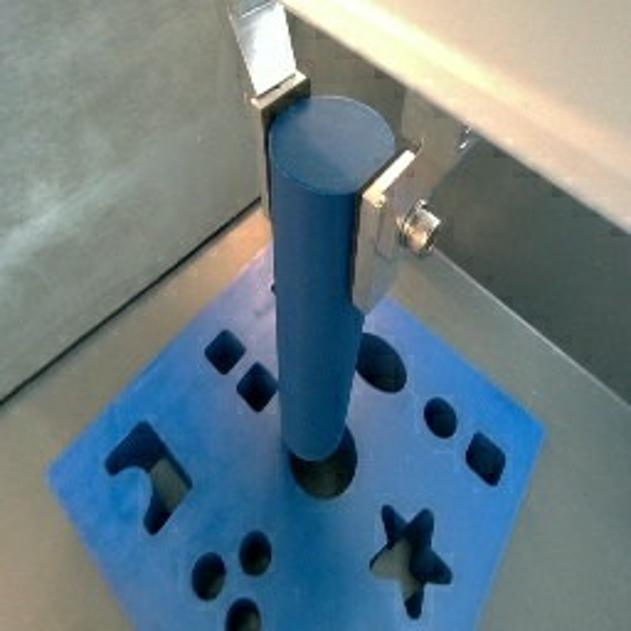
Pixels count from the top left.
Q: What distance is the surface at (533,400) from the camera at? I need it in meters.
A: Estimated at 0.326 m.
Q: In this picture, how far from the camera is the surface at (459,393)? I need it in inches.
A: That's 10.6 in.
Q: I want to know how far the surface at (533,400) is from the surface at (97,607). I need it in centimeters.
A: The distance is about 34.7 cm.
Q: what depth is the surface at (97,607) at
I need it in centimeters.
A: Approximately 24.2 cm.
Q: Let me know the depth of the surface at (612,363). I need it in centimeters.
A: Maybe 32.6 cm.
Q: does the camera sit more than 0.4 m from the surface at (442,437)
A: No.
